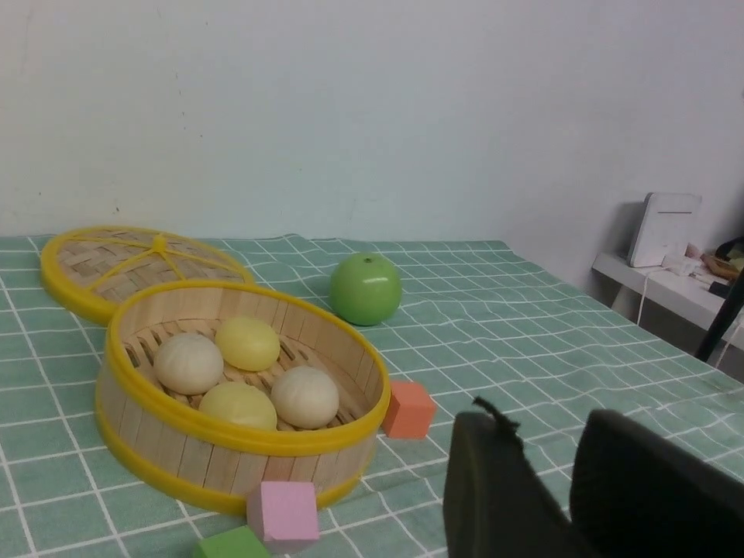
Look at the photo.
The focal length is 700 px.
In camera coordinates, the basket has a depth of 450 millimeters.
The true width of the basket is 199 millimeters.
